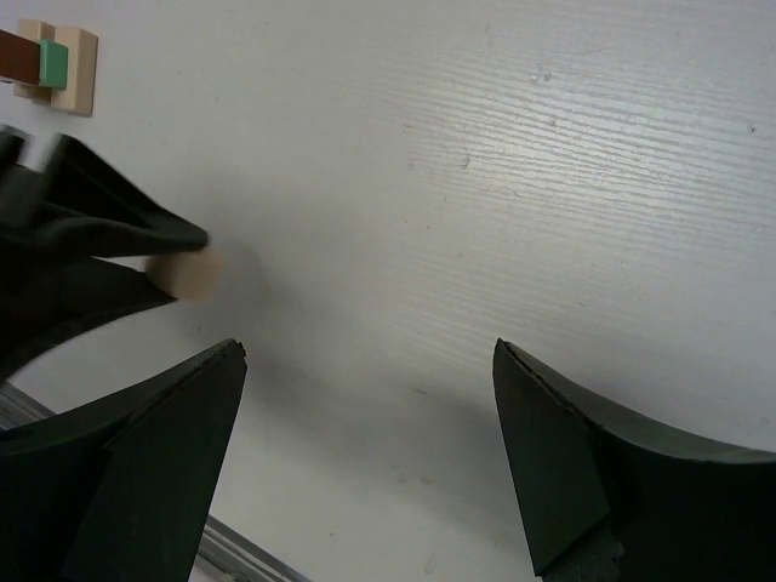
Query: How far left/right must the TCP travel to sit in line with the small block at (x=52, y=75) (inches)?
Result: 9.7in to the left
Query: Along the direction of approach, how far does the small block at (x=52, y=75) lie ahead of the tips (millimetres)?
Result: around 268mm
